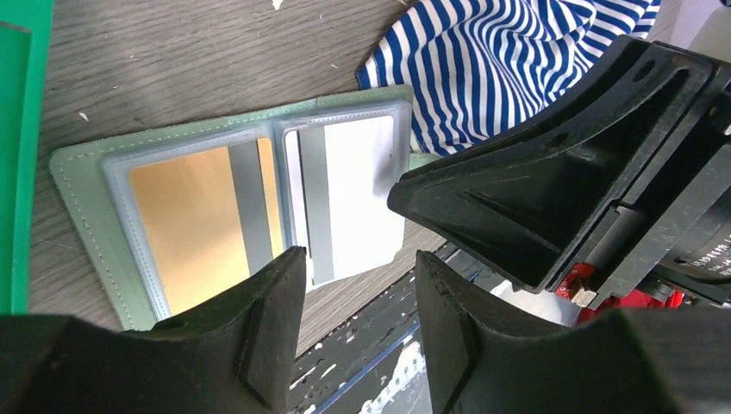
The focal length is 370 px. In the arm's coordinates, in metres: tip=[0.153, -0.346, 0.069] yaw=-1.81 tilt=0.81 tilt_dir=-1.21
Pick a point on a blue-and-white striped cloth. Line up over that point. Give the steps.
Blue-and-white striped cloth: pixel (490, 56)
Spot straight below the gripper: (303, 218)
Offset right in the image ≈ 0.131 m
Offset up in the image ≈ 0.067 m
Image right, in the arm's axes = (cos(yaw), sin(yaw)) = (cos(-1.81), sin(-1.81)) = (-0.237, -0.972)
Image up, in the arm's axes = (-sin(yaw), cos(yaw)) = (0.972, -0.237)
Move = offset right * image right + offset up * image up = 0.131 * (-0.237, -0.972) + 0.067 * (0.972, -0.237) = (0.034, -0.143) m
Target = tip + move = (0.153, -0.346) + (0.034, -0.143) = (0.187, -0.489) m
Length of the move = sqrt(0.034^2 + (-0.143)^2) = 0.147 m
Lined up to begin with (within 0.02 m)? 0.147 >= 0.02, so no
